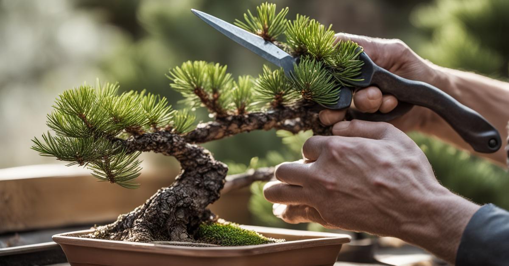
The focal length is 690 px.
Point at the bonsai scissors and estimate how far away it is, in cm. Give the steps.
Position in the image: (384, 83)
Edges: (194, 12), (499, 136)
Size in the image = sqrt((499 - 194)**2 + (136 - 12)**2) = 329 px
Physical size ~ 24.0 cm
Depth = focal length * physical size / size in the image = 690 * 24.0 / 329 = 50.3 cm
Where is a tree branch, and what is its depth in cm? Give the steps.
Position in the image: (260, 122)
Edges: (183, 136), (317, 117)
Size in the image = sqrt((317 - 183)**2 + (136 - 117)**2) = 135 px
Physical size ~ 10.3 cm
Depth = focal length * physical size / size in the image = 690 * 10.3 / 135 = 52.6 cm
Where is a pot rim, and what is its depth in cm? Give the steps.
Position in the image: (213, 251)
Edges: (56, 241), (349, 241)
Size in the image = 349 - 56 = 293 px
Physical size ~ 18.0 cm
Depth = focal length * physical size / size in the image = 690 * 18.0 / 293 = 42.4 cm
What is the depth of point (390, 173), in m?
0.450
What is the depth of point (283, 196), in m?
0.493
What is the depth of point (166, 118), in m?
0.495
